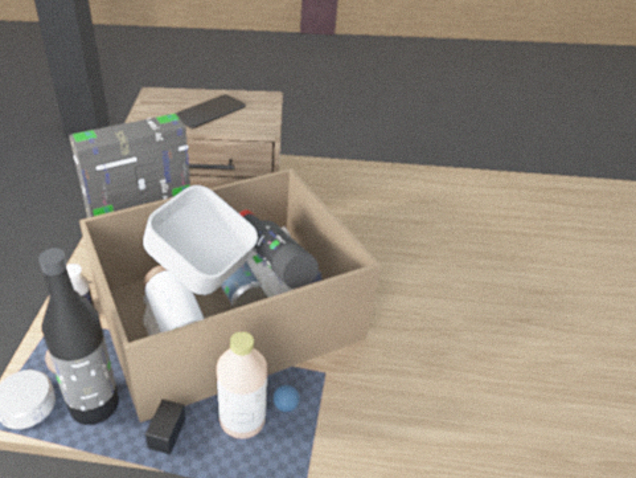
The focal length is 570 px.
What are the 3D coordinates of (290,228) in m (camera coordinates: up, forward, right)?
(0.021, 1.149, -0.058)

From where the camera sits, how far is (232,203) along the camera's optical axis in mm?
1052

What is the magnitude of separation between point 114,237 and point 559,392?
77.4 centimetres

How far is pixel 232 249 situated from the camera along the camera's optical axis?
0.95 m

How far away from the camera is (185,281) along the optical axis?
0.87 m

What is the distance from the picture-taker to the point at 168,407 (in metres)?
0.81

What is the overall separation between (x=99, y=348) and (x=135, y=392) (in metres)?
0.09

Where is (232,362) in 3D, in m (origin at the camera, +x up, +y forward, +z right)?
(-0.163, 0.747, -0.115)

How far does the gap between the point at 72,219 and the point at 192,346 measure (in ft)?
5.54

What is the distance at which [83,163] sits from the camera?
883 millimetres

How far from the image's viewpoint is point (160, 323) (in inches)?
32.98

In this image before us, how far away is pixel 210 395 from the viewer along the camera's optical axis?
873mm

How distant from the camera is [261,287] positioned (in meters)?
0.99

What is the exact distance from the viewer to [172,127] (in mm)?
940

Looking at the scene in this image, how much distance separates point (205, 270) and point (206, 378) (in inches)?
6.69

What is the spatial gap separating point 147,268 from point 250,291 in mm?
214

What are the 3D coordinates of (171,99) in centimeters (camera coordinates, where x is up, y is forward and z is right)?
(31.0, 123.8, -32.8)

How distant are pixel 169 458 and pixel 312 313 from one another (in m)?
0.29
